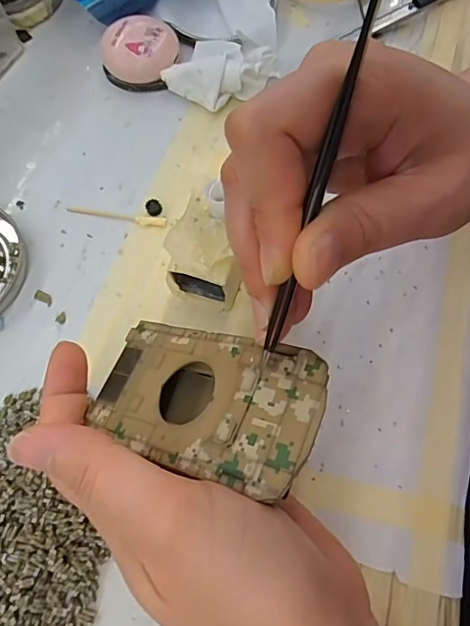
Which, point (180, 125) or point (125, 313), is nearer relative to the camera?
point (125, 313)

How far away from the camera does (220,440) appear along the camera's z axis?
0.159 m

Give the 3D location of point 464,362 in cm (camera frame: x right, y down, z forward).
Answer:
(11.9, 2.5, 24.0)

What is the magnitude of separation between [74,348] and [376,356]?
143 mm

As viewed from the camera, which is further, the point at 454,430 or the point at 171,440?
the point at 454,430

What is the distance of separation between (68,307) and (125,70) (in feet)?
0.512

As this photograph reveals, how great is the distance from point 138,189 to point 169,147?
33mm

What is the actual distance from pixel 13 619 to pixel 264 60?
0.318m

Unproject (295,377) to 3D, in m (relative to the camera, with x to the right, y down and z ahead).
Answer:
(0.021, 0.021, 0.159)

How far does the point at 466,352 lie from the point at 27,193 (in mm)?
264

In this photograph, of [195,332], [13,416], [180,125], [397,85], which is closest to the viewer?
[397,85]

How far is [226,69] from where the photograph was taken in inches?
11.61

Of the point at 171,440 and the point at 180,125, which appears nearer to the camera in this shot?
the point at 171,440

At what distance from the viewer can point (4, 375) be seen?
25.9 centimetres

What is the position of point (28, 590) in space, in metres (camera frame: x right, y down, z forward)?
(-0.085, 0.115, 0.217)

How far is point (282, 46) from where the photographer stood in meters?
0.319

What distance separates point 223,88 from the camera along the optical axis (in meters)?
0.300

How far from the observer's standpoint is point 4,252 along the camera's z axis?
28.1 cm

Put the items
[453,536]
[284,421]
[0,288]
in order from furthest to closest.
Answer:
1. [0,288]
2. [453,536]
3. [284,421]

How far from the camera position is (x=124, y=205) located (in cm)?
29.0

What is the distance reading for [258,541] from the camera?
13.4 cm

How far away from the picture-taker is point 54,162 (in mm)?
304

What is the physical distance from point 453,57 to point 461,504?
273 mm
